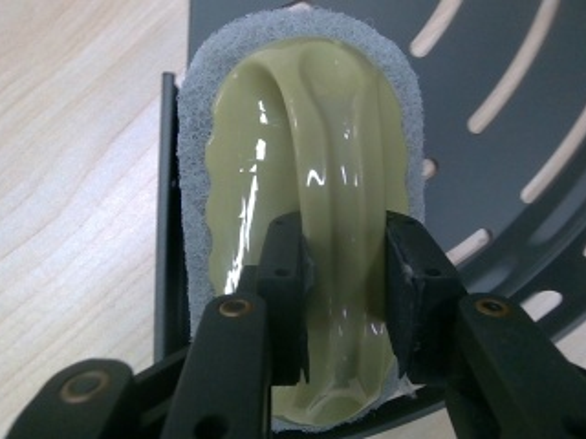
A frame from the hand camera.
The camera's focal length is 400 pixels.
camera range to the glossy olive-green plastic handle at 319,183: 9.4 cm
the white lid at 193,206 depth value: white lid not visible
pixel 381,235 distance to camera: 9.7 cm
